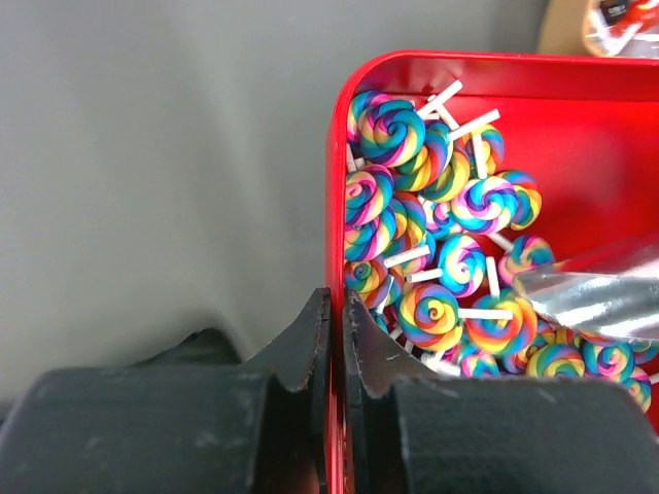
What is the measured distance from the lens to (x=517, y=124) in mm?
181

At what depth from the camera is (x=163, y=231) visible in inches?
9.52

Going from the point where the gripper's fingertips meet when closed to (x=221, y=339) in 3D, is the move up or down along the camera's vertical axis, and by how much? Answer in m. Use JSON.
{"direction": "down", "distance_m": 0.037}

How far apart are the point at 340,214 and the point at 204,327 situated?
16.2 cm

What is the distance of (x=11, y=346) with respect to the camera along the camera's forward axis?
0.271m

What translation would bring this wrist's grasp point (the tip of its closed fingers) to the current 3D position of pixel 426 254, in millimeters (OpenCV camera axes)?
(38, -16, 21)

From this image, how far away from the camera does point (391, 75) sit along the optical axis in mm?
150

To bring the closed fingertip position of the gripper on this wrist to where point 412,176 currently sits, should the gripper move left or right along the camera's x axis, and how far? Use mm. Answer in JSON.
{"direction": "right", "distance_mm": 31}

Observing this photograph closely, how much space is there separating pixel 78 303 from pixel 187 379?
273 mm

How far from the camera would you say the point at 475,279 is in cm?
17.4

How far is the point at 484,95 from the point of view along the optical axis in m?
0.174

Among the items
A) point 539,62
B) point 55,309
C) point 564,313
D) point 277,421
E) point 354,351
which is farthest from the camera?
point 55,309

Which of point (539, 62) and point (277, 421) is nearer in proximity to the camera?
point (277, 421)

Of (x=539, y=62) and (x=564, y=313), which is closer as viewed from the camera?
(x=539, y=62)

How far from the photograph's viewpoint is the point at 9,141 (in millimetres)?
241

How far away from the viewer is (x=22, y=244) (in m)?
0.254

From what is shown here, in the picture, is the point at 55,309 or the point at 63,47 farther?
the point at 55,309

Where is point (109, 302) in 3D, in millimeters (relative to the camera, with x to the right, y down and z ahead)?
(-144, 35, 255)

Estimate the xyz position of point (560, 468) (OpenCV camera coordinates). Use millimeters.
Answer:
(16, 16, 29)

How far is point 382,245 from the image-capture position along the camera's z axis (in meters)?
0.162

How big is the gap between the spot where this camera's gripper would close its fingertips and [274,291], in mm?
99

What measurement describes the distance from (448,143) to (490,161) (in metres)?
0.025

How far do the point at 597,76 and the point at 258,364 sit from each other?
165 millimetres

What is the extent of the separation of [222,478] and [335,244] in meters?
0.100

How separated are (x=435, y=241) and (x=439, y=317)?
0.032 metres

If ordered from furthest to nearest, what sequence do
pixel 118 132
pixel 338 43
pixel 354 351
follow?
pixel 118 132 > pixel 338 43 > pixel 354 351

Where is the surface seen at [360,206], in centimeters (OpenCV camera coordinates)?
(1.0, -1.6, 15.6)
